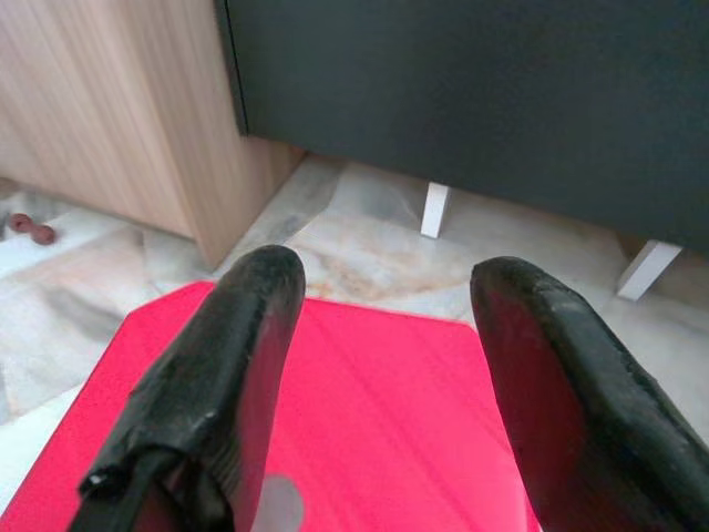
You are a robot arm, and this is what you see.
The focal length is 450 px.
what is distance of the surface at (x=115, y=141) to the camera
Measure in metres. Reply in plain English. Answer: The camera is separated from the surface at (x=115, y=141) by 0.677 m.
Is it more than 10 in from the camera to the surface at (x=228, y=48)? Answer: yes
